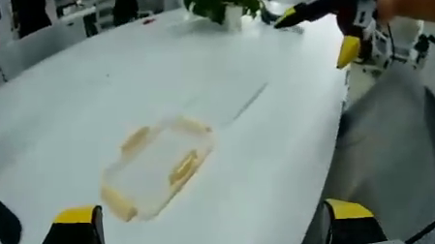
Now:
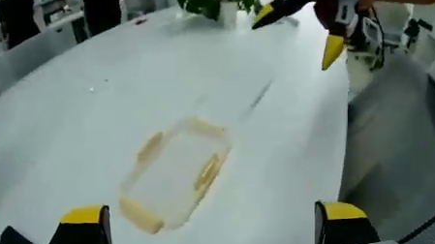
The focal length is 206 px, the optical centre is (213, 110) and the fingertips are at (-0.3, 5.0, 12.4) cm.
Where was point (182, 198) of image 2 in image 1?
[159, 190]
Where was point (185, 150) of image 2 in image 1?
[168, 146]
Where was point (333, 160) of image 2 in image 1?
[319, 166]
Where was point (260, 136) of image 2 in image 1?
[245, 137]
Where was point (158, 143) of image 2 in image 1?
[143, 138]
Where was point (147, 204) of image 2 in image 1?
[126, 194]
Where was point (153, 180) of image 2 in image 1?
[134, 172]
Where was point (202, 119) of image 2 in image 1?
[189, 118]
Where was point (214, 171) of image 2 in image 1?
[192, 168]
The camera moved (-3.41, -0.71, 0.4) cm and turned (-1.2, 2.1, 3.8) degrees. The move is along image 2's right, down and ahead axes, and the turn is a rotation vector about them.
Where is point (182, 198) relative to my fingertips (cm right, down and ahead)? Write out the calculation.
In image 1: (159, 190)
Lens distortion: too large to triangulate
Depth ~ 25.5 cm
Right of the camera ~ -4.1 cm
Down from the camera ~ 11.6 cm
Offset = (right, down, depth) - fingertips = (-4.1, 11.6, 25.5) - (-0.3, 5.0, 12.4) = (-3.8, 6.6, 13.1) cm
If I closed now, would that point be between the fingertips? no
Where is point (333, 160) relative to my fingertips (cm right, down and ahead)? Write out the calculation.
In image 1: (319, 166)
Lens distortion: too large to triangulate
Depth ~ 28.3 cm
Right of the camera ~ 19.4 cm
Down from the camera ~ 8.0 cm
Offset = (right, down, depth) - fingertips = (19.4, 8.0, 28.3) - (-0.3, 5.0, 12.4) = (19.7, 3.0, 15.9) cm
If I closed now, would that point be between the fingertips? no
